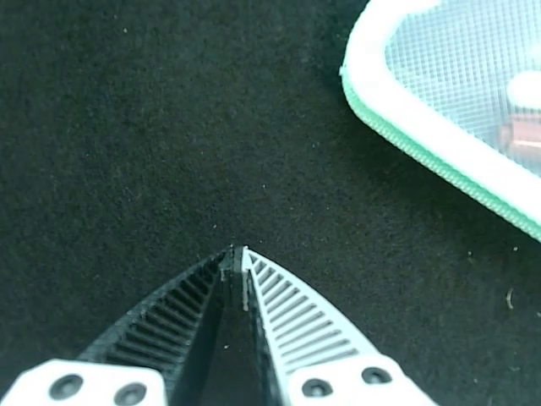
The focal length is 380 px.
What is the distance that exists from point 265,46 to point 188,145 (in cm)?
6.1

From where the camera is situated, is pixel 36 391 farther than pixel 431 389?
No

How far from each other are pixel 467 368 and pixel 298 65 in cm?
15.8

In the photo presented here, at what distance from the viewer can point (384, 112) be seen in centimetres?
16.2

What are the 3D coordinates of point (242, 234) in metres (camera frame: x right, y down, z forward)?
(-0.013, 0.015, 0.182)

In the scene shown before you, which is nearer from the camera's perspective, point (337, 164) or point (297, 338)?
point (297, 338)

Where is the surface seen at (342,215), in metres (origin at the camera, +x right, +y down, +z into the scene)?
(0.034, 0.006, 0.178)

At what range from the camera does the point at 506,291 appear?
0.552 feet

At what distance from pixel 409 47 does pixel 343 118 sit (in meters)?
0.044

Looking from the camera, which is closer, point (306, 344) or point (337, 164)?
point (306, 344)

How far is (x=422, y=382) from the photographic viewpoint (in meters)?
0.169

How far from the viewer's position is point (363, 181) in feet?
0.585

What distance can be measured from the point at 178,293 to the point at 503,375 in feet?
0.484

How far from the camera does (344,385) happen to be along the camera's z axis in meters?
0.074

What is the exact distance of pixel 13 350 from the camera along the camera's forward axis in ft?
0.619

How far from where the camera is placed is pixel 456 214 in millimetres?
173

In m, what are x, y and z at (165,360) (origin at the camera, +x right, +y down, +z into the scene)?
(-0.024, 0.036, 0.087)

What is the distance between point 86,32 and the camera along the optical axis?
19.8 cm

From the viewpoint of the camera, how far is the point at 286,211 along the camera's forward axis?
181 millimetres

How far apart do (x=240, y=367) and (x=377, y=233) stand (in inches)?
3.48

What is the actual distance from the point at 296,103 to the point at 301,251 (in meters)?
0.071
